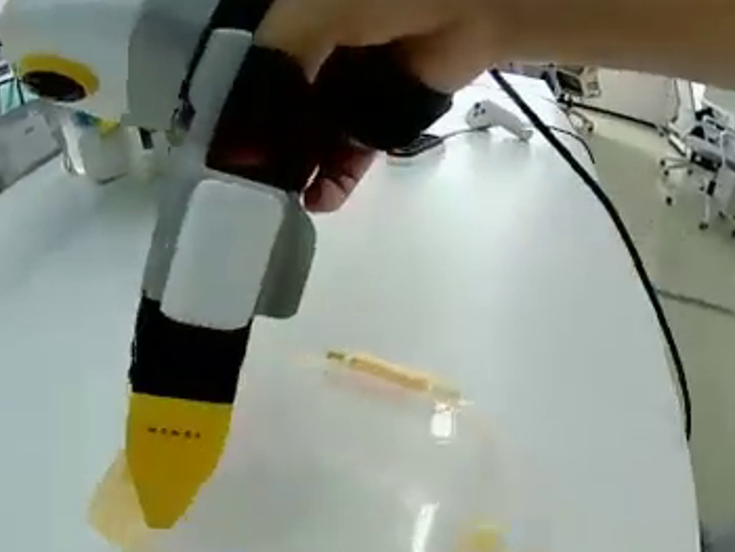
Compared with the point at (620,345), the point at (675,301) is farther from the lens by 136.8 centimetres.
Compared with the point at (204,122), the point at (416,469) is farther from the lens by 13.5 centimetres.
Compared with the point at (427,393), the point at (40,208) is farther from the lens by 33.8 centimetres.
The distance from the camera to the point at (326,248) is 41.7 centimetres.
